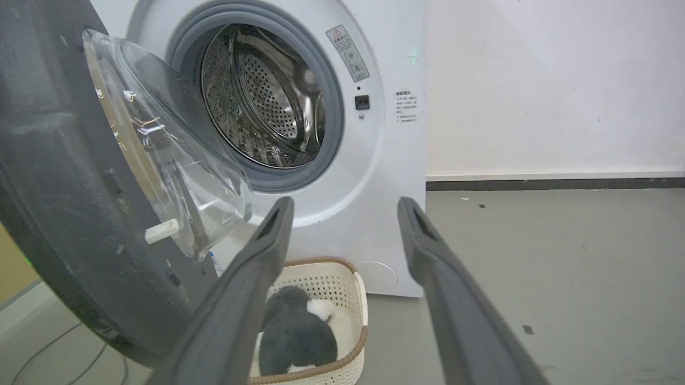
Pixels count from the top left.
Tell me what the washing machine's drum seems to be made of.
It seems to be made of shiny perforated metal, probably stainless steel.
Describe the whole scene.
A white front-loading washing machine stands with its door open, against a plain pale wall on a grey floor. A cream basket holding a fluffy grey-and-white item sits in front of it. Two dark gripper fingers reach in from the bottom of the view.
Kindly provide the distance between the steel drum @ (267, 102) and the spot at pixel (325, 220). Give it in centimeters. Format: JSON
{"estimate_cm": 51.9}
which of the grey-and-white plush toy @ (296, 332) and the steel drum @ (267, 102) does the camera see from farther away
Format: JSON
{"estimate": "steel drum"}
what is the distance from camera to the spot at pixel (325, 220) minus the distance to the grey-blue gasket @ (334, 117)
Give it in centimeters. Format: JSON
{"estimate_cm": 10.0}
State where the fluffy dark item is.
It is inside the cream basket on the floor.
